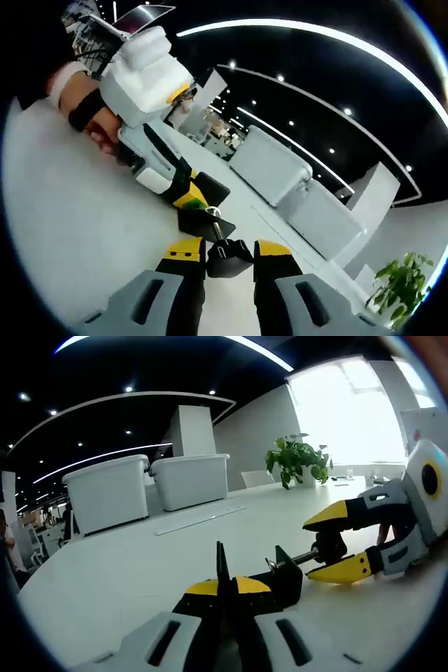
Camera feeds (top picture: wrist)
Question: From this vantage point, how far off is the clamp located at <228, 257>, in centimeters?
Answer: 8.6

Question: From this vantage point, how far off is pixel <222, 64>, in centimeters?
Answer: 352.1

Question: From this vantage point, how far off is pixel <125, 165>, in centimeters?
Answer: 14.4

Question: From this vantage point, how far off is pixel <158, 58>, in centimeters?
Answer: 7.9

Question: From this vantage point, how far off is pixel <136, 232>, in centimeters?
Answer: 8.8

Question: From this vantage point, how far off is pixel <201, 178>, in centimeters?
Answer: 16.7

